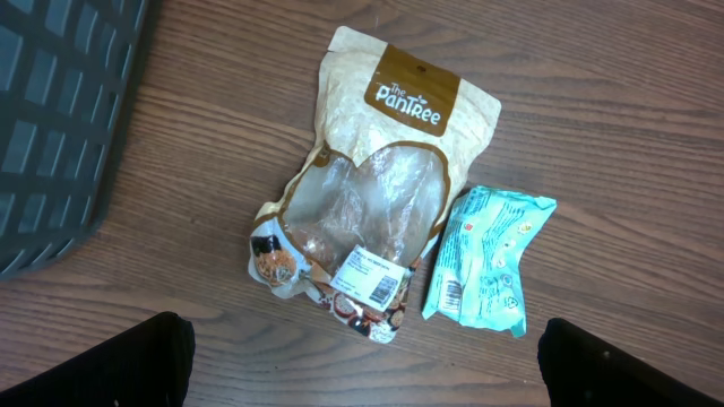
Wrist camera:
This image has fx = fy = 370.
A card covers exactly one half of the image, right or left. Which half must it be if the teal packet at [499, 218] is hidden?
=> right
Scanning the photo from the right edge inward, does the beige snack pouch show up earlier than the teal packet at [499, 218]?
=> no
